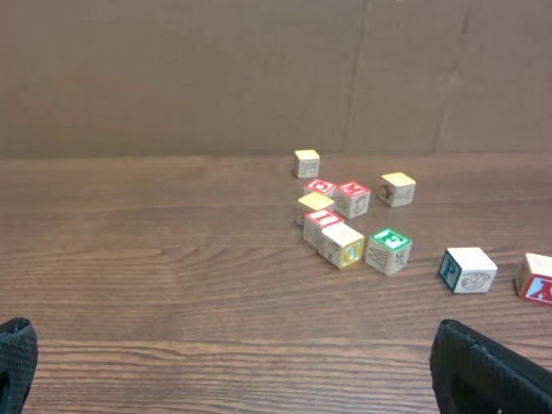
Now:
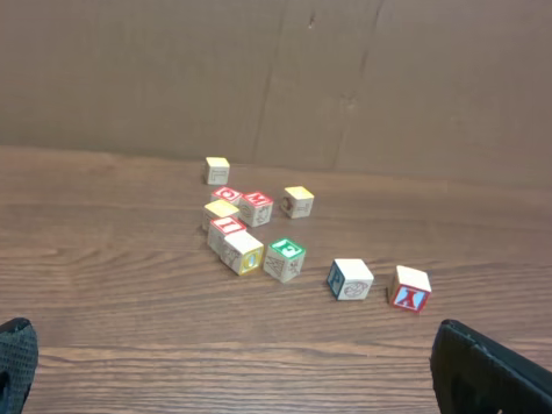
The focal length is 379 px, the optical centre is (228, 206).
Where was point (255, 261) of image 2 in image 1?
[355, 253]
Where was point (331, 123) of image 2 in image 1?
[430, 101]
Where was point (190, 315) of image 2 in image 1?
[292, 310]
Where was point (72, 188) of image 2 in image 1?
[169, 192]
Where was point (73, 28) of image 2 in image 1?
[160, 40]
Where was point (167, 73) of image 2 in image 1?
[250, 71]
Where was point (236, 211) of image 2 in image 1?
[331, 203]
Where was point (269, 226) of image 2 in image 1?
[367, 216]
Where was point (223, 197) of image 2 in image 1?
[316, 189]
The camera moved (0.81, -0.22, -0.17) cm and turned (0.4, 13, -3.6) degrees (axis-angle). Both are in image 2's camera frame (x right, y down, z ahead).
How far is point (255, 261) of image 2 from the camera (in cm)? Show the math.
Same point in image 1: (355, 253)
Lens distortion: small
Corrected for the turn = (355, 253) rotated by (-0.4, -13, 3.6) degrees = (262, 258)
Parallax in x = 262 − 255 = 7 px, too small to triangulate
Depth ≈ 38.9 cm
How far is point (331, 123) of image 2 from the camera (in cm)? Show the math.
Same point in image 1: (430, 101)
Lens distortion: small
Corrected for the turn = (430, 101) rotated by (-0.4, -13, 3.6) degrees = (335, 122)
Parallax in x = 335 − 331 = 4 px, too small to triangulate
Depth ≈ 62.7 cm
